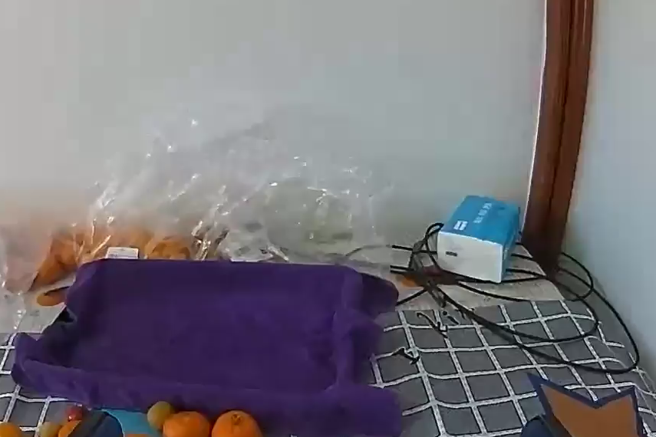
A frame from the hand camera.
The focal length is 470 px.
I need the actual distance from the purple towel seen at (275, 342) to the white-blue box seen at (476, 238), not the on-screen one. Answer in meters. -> 0.278 m.
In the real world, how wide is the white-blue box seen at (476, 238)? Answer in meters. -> 0.092 m.
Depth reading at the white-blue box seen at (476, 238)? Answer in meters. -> 0.568 m.
